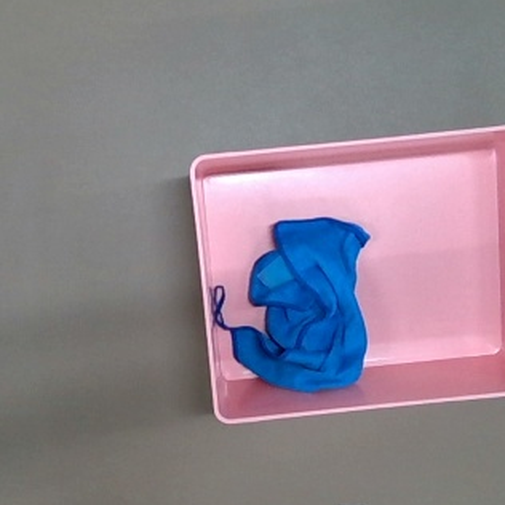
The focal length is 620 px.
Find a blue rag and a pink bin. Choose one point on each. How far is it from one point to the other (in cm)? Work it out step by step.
Blue rag: pixel (310, 349), depth ≈ 60.8 cm
Pink bin: pixel (459, 208), depth ≈ 63.5 cm
Gap in the image plane ≈ 21.3 cm
Depth gap = 63.5 - 60.8 = 2.7 cm
Straight-line distance = sqrt(gap in the image plane^2 + depth gap^2) = sqrt(21.3^2 + 2.7^2) = 21.5 cm
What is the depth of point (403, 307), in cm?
65.2
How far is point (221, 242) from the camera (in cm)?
64.4
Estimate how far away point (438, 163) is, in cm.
62.8
